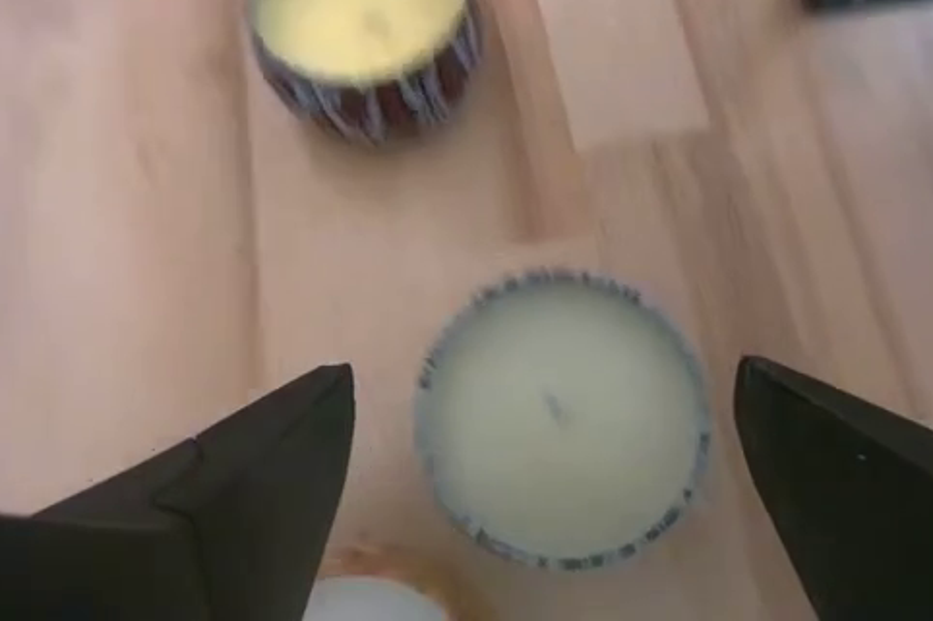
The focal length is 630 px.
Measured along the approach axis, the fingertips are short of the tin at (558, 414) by 1.9 centimetres.
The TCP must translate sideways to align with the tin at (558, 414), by 0.4 centimetres to the right.
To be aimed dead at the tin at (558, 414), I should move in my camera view down.
